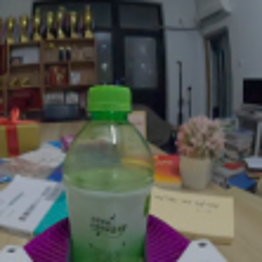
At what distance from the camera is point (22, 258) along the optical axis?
0.245 ft

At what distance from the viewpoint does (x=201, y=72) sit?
3916 mm

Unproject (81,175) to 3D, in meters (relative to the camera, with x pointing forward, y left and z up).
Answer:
(0.094, 0.023, -0.021)

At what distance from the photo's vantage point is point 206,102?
155.36 inches

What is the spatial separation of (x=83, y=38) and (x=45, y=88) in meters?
1.041

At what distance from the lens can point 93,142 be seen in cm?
9.8

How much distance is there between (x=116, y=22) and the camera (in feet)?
11.017

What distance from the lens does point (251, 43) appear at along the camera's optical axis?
2.324 meters

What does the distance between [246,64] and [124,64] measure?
2078mm

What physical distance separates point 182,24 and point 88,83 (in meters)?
2.255

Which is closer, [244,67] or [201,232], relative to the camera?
[201,232]

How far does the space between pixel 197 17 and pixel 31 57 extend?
3222 mm

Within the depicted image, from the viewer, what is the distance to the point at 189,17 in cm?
368.0

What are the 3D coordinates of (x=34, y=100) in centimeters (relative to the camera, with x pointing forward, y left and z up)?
(301.6, 153.3, 50.0)

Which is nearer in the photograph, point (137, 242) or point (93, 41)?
point (137, 242)

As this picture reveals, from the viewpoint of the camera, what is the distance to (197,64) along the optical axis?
3868 millimetres

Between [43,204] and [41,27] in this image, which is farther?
[41,27]
